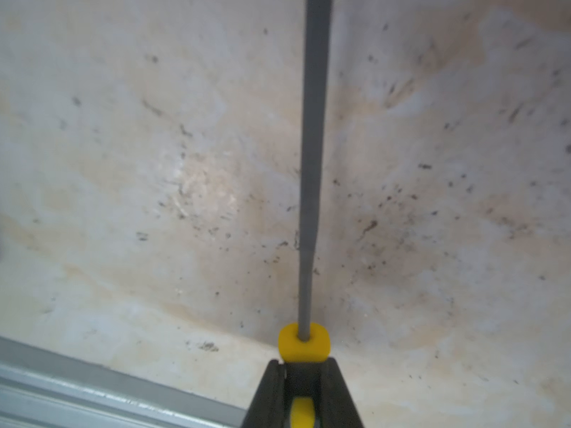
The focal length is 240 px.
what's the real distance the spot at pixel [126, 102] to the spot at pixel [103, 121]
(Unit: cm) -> Roughly 0.9 cm.
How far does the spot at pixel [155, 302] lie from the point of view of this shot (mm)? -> The spot at pixel [155, 302] sits about 97 mm away.
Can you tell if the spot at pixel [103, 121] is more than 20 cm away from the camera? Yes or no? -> no
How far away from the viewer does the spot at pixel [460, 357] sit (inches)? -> The depth is 3.8 in.
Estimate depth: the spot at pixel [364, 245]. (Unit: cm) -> The depth is 7.9 cm.
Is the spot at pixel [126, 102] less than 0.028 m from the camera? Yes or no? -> no
